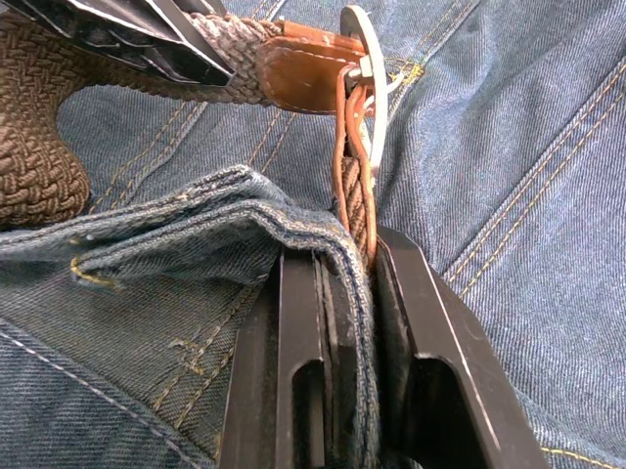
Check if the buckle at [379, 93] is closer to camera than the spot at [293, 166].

Yes

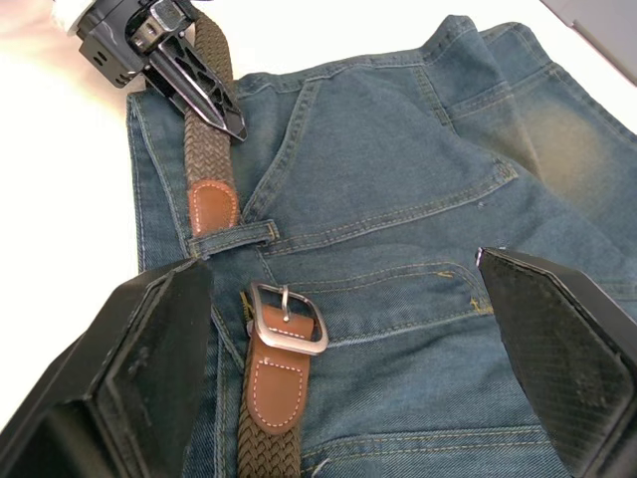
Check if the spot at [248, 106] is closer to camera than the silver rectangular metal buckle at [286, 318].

No

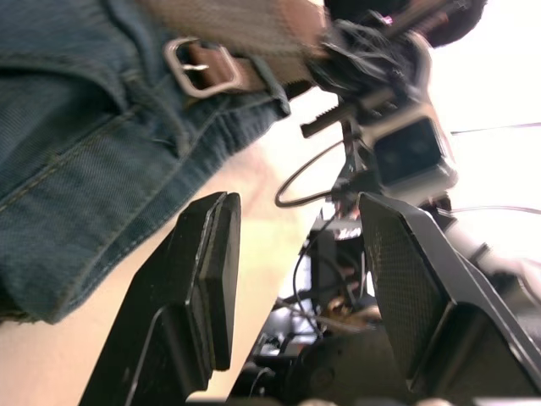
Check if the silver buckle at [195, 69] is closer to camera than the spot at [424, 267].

No

